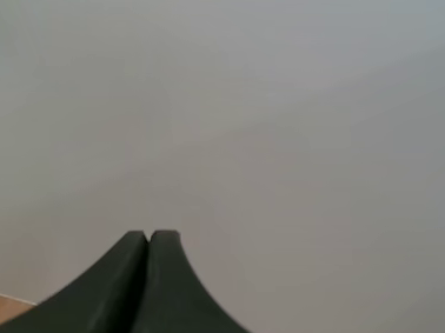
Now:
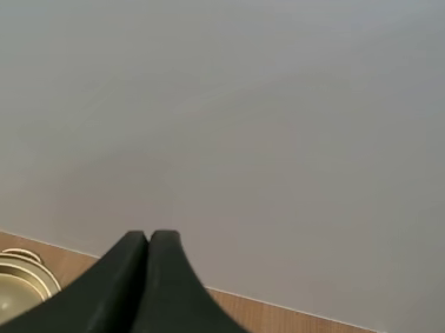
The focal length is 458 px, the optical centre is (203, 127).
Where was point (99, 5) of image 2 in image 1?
[52, 52]
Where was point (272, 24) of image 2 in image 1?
[222, 77]
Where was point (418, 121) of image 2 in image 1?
[360, 173]
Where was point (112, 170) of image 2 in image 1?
[60, 215]
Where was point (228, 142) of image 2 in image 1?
[179, 190]
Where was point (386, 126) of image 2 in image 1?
[331, 177]
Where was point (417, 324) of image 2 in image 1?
out of view
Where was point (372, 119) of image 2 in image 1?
[317, 170]
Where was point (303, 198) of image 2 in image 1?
[252, 246]
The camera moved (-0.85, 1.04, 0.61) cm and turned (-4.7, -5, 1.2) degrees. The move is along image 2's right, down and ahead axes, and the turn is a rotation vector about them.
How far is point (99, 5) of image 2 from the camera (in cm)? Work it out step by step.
Match in image 1: (52, 52)
Lens distortion: small
Corrected for the turn = (52, 52) rotated by (4.7, 5, -1.2) degrees = (91, 18)
Disparity in y = 18 − 5 = 13 px
Pixels from centre = 18 − 127 = -109 px
Depth = (focal length × move down − pixels from centre × move ahead) ÷ disparity = (458 × 1.04 − (-109) × 0.61) ÷ 13 = (476.32 − (-66.49)) ÷ 13 = 542.81 ÷ 13 = 41.8 cm
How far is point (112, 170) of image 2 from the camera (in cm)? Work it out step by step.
Match in image 1: (60, 215)
Lens distortion: small
Corrected for the turn = (60, 215) rotated by (4.7, 5, -1.2) degrees = (106, 177)
Disparity in y = 177 − 170 = 7 px, too small to triangulate
Depth ≈ 51.3 cm
